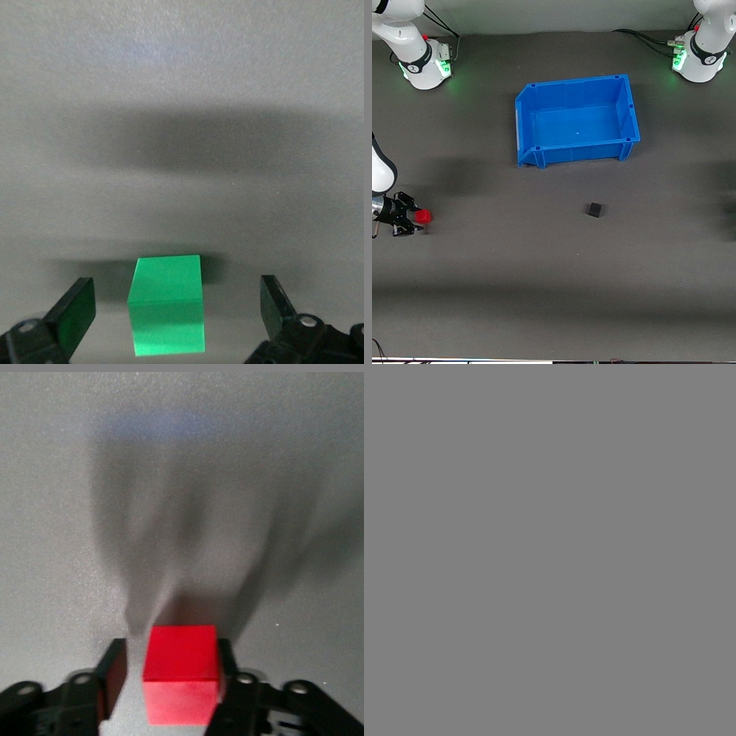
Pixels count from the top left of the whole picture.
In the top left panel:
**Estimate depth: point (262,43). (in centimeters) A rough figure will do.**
13 cm

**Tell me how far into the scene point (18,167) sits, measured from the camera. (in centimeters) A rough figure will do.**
15 cm

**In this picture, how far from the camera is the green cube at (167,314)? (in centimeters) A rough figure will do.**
14 cm

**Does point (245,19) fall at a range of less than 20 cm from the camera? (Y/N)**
Y

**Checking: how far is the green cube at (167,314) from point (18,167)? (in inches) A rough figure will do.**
4 in

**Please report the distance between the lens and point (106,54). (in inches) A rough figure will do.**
5 in

